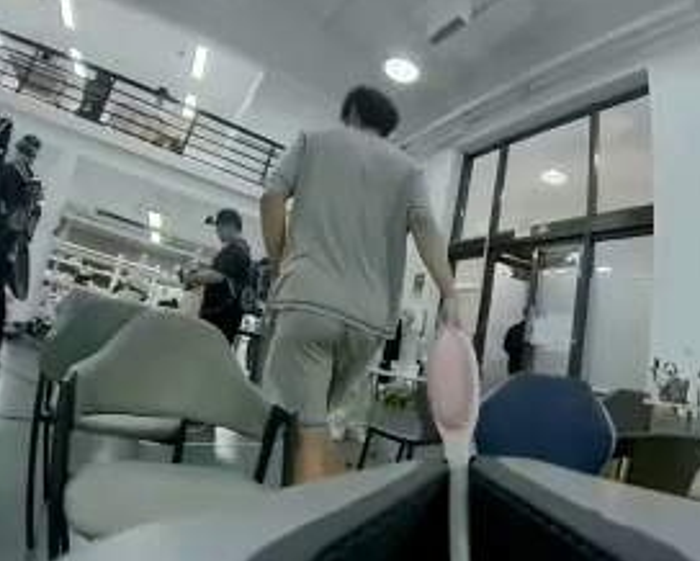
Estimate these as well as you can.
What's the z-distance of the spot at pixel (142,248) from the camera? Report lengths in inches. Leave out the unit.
232.1
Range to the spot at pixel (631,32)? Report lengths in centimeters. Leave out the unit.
317.5
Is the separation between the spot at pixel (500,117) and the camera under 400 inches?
yes
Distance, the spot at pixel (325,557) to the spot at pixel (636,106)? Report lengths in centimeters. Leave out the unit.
541.2
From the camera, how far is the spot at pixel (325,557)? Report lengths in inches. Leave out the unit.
2.7
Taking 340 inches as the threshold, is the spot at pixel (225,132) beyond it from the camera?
no
